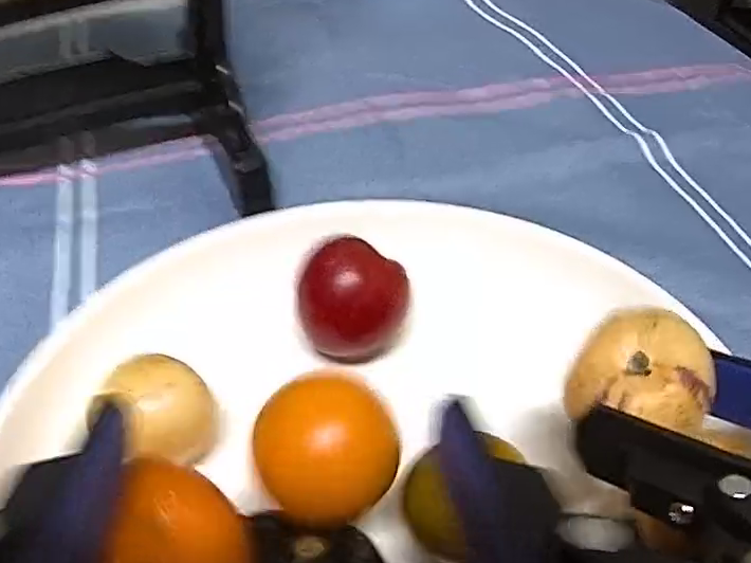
**Question:** Were the photo reflected across its horizontal midline, where would the white plate near (217,309) end up, left or right?
**Answer:** Left

**Question:** If this image were split down the middle into two tiles, which tile would lack the part of the white plate near (217,309), left or right?
**Answer:** Right

**Question:** With focus locked on the red plum, does the orange near (325,447) sit in front of the focus or behind the focus?
**Answer:** In front of the focus

**Question:** If you pan a magnifier downward starting at the photo's top edge, which of the orange near (325,447) or the red plum does it pass over first?
**Answer:** The red plum

